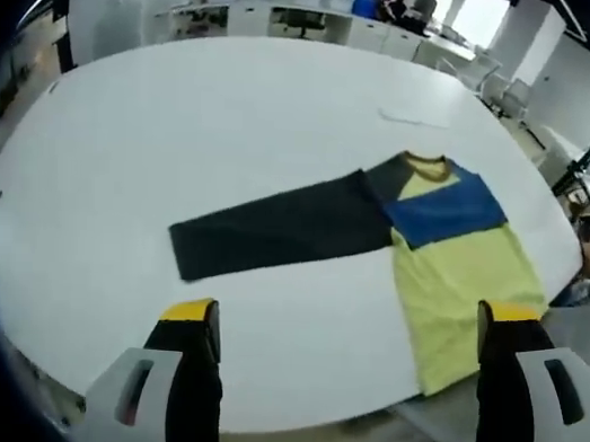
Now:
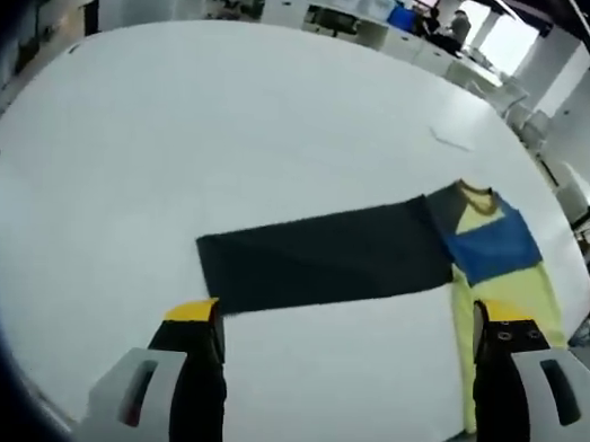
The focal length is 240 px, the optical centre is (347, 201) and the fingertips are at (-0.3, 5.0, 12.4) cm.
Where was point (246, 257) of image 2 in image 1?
[207, 237]
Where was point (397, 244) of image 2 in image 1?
[334, 213]
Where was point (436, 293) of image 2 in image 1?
[376, 256]
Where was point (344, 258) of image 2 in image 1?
[286, 229]
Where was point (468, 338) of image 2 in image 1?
[414, 297]
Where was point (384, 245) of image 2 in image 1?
[321, 215]
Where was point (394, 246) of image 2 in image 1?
[331, 216]
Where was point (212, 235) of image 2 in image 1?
[181, 223]
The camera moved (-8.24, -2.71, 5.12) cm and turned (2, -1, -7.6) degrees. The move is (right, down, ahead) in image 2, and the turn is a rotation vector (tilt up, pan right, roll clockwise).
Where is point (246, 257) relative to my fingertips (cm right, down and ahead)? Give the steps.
Match in image 1: (207, 237)
Lens distortion: too large to triangulate
Estimated depth: about 23.2 cm
Right of the camera: about -10.6 cm
Down from the camera: about 5.9 cm
Offset = (right, down, depth) - fingertips = (-10.6, 5.9, 23.2) - (-0.3, 5.0, 12.4) = (-10.3, 0.9, 10.8) cm
Would closing now pinch that exact spot? no
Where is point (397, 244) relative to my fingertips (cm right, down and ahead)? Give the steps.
Match in image 1: (334, 213)
Lens distortion: small
Without the rotation = (334, 213) rotated by (-2, 1, 7.6) degrees = (336, 220)
Parallax in x = 336 - 397 = -61 px
Pixels from centre = 336 - 347 = -11 px
Depth = (focal length * move right - pixels from centre * move ahead) / parallax = (240 * (-8.24) - (-11) * 5.12) / (-61) = (-1977.6 - (-56.32)) / (-61) = -1921.28 / (-61) = 31.5 cm
Right of the camera: about 6.8 cm
Down from the camera: about 5.7 cm
Offset = (right, down, depth) - fingertips = (6.8, 5.7, 31.5) - (-0.3, 5.0, 12.4) = (7.1, 0.7, 19.1) cm
Would closing now pinch that exact spot? no
